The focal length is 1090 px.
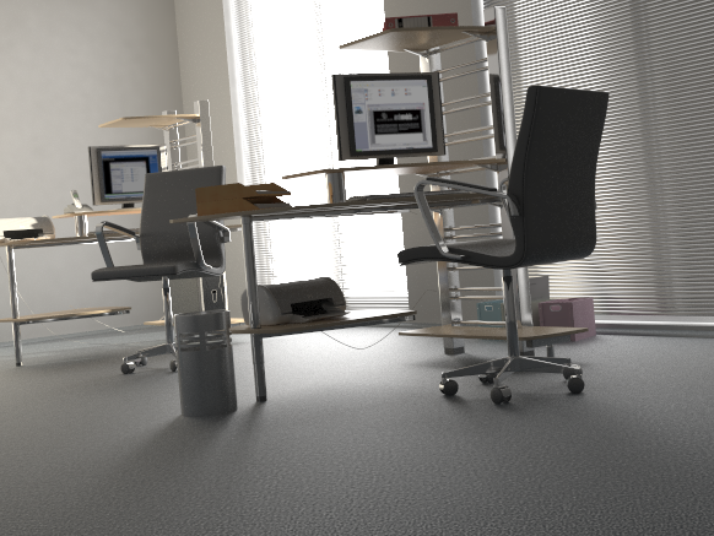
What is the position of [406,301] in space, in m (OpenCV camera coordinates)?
(0.32, 0.21, 6.93)

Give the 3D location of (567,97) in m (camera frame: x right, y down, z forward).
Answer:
(0.71, -0.58, 3.66)

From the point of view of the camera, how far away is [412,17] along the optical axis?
4739mm

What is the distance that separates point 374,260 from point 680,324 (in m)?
2.46

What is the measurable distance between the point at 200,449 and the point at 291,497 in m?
0.78

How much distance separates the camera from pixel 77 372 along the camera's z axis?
5.84 metres

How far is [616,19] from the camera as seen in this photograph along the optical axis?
17.7 ft

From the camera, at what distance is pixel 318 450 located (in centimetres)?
314

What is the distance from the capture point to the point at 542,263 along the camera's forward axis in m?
3.74

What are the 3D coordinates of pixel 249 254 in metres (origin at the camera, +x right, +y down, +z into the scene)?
(-0.41, -0.05, 4.18)

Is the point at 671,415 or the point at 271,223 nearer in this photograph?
the point at 671,415

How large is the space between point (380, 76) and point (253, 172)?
12.7 ft

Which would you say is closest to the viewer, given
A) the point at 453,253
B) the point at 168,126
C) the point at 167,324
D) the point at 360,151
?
the point at 453,253

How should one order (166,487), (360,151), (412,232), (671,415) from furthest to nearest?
(412,232) → (360,151) → (671,415) → (166,487)

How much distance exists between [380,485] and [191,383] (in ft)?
4.79

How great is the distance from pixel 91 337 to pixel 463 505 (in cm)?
624

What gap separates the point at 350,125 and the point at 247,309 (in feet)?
3.13

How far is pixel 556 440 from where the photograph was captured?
299 centimetres

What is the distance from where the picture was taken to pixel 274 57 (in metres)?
7.95

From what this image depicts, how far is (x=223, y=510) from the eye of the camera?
2.53 meters

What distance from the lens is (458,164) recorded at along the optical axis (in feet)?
15.4

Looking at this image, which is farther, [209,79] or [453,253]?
[209,79]

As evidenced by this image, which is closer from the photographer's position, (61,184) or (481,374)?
(481,374)
